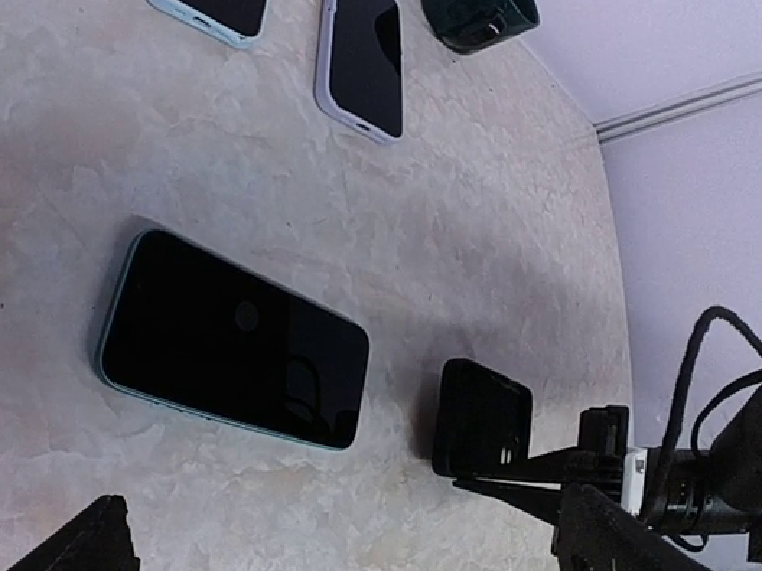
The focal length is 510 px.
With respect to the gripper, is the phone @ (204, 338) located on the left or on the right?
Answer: left
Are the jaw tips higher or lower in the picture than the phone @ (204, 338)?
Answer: lower
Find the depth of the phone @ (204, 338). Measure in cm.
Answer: 21.7 cm
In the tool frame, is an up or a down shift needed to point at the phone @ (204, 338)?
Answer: down
